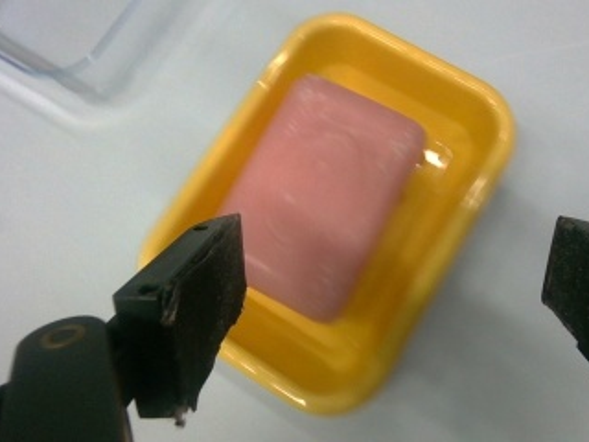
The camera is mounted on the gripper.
<question>how long the soap bar at x=321, y=236 is?
(A) 4cm (B) 8cm</question>
<answer>B</answer>
<question>the soap bar at x=321, y=236 broader than 3cm
(A) Yes (B) No</question>
<answer>A</answer>
